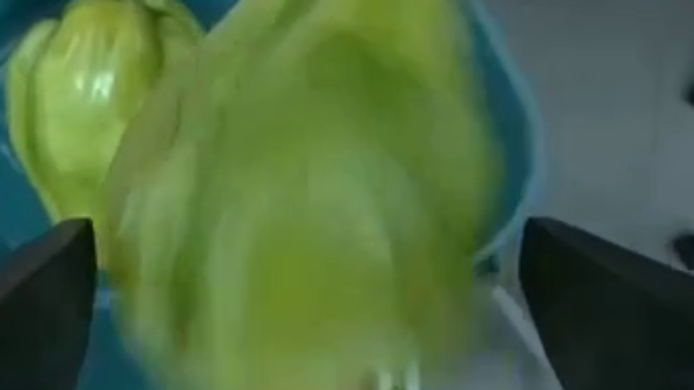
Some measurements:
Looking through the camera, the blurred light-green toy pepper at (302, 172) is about 10 centimetres away.
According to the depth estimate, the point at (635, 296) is 9 centimetres from the camera.
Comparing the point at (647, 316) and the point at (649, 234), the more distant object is the point at (649, 234).
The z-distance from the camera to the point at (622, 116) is 121 centimetres.
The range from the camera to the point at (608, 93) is 118 centimetres.
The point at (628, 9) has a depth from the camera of 112 centimetres.
